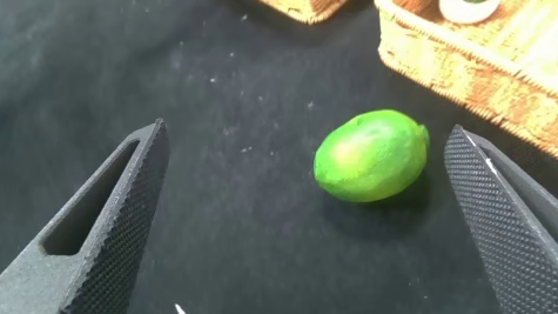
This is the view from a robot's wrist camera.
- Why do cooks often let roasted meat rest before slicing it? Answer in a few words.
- To help it keep its juices
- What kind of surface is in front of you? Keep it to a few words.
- A dark, nearly black surface
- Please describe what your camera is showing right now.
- A bright green, lime-like fruit lies on a dark surface between two gray gripper fingers with textured inner faces. Parts of woven, straw-colored baskets show along the top edge, and the one at the right holds a whitish object that is only partly in view.
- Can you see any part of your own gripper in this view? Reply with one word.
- Yes
- What depth does the camera see pixel (526, 107) at? Answer in a sentence.
- The depth is 26.2 cm.
- Let me know the depth of the lime at (371, 155). Answer in a sentence.
- It's 25.6 cm away.
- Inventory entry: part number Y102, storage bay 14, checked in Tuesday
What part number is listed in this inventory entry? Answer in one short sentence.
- The part number is Y102.
